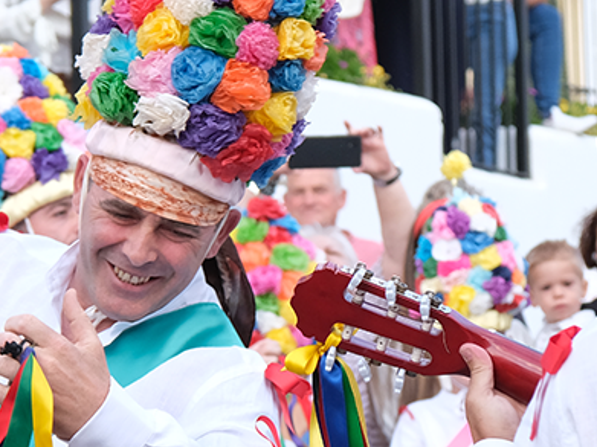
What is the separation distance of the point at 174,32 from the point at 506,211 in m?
8.08

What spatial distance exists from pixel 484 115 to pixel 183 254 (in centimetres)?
834

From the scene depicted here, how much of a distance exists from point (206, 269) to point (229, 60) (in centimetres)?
51

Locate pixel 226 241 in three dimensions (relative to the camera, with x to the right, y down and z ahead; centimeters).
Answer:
(-13, 3, 328)

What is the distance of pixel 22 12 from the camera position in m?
8.15

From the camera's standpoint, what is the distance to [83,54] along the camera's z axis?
3.15 m

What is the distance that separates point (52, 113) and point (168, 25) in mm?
1739

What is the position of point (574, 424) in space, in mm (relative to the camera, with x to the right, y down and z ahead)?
(338, 247, 2180)

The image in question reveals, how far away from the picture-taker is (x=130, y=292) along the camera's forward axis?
116 inches

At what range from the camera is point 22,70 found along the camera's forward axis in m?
4.62

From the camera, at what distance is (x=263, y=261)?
20.1ft

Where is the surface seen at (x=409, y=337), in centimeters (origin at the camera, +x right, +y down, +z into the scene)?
(18, 19, 296)

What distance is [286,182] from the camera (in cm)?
720

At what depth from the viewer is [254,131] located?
293cm

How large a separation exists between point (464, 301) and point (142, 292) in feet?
11.1

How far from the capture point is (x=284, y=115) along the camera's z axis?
9.68ft

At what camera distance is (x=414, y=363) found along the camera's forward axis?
2.95m
